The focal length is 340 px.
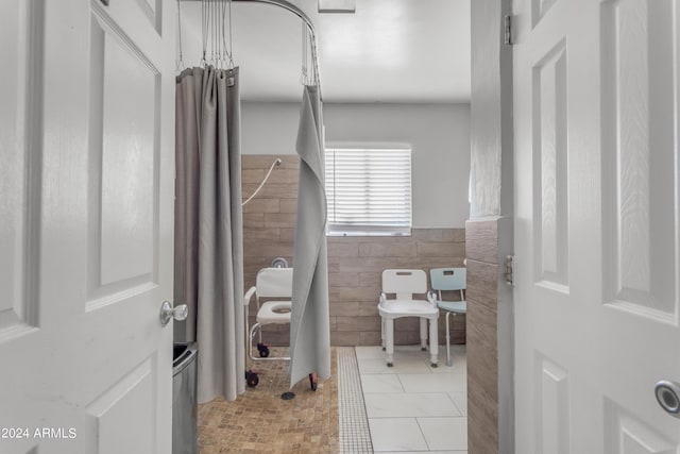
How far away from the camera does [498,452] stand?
1113 mm

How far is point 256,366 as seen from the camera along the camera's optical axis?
2.87m

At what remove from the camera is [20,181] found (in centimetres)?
50

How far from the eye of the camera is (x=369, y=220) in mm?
3568

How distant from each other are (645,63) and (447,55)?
2.30m

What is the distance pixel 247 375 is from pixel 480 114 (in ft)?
7.45

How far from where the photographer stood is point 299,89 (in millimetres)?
3242

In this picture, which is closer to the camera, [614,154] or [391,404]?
[614,154]

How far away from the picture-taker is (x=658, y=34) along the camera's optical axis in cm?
58

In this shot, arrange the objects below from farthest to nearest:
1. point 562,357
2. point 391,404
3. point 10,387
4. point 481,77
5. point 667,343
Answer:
point 391,404 > point 481,77 > point 562,357 > point 667,343 > point 10,387

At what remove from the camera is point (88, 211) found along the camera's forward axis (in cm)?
66

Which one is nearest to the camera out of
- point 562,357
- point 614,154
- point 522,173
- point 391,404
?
point 614,154

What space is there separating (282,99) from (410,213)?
5.78ft

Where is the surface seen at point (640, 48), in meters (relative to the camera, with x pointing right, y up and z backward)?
(0.54, 0.32, -0.62)

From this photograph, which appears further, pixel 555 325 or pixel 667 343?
pixel 555 325

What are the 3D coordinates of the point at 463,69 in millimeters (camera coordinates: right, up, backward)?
(1041, 1322, -2867)

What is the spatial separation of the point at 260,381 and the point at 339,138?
2389 millimetres

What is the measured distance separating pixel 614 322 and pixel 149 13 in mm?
1316

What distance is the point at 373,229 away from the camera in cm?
358

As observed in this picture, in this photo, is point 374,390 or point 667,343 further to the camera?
point 374,390

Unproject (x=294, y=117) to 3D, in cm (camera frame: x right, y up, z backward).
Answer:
(-47, 114, -355)

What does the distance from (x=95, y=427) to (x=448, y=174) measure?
3487 millimetres

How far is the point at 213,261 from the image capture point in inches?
60.7
